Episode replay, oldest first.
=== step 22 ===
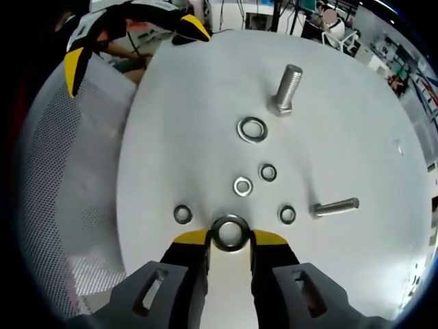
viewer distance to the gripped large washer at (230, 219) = 0.127 m
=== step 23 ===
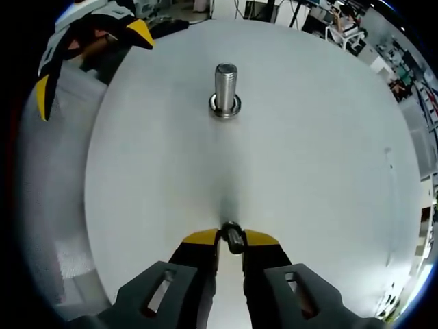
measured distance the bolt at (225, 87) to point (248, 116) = 0.058 m
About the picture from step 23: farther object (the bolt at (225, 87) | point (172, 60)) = Point (172, 60)
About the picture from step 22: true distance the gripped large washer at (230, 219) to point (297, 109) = 0.164 m
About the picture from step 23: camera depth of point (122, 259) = 0.118 m
